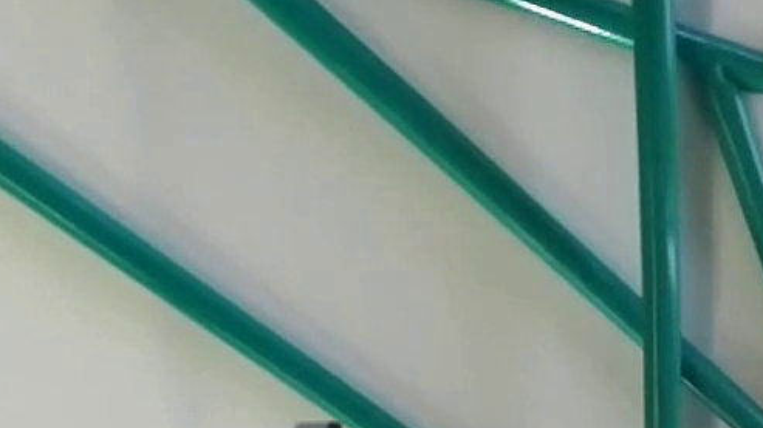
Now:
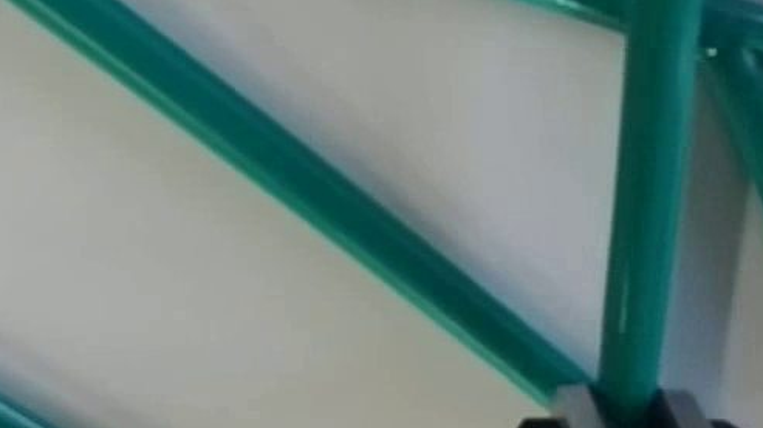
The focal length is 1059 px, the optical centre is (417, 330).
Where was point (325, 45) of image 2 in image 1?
[464, 61]
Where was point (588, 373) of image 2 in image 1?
[624, 279]
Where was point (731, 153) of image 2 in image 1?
[709, 134]
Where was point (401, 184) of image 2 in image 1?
[505, 152]
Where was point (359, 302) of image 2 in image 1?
[472, 233]
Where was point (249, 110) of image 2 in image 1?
[418, 101]
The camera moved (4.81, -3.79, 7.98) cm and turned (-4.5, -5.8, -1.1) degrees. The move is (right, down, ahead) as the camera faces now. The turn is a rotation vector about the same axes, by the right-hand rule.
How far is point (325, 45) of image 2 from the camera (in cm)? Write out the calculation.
Same point in image 1: (464, 61)
Lens distortion: small
Corrected for the turn = (464, 61) rotated by (4.5, 5.8, 1.1) degrees = (581, -31)
Disparity in x = 581 - 325 = 256 px
Pixels from centre = 581 - 417 = 164 px
Depth = (focal length × move right - pixels from centre × move ahead) / disparity = (1059 × 4.81 - 164 × 7.98) / 256 = (5093.79 - 1308.72) / 256 = 3785.07 / 256 = 14.8 cm
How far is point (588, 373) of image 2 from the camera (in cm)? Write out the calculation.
Same point in image 1: (624, 279)
Lens distortion: small
Corrected for the turn = (624, 279) rotated by (4.5, 5.8, 1.1) degrees = (742, 198)
Disparity in y = 198 - 373 = -175 px
Pixels from centre = 198 - 330 = -132 px
Depth = (focal length × move down - pixels from centre × move ahead) / disparity = (1059 × (-3.79) - (-132) × 7.98) / (-175) = (-4013.61 - (-1053.36)) / (-175) = -2960.25 / (-175) = 16.9 cm
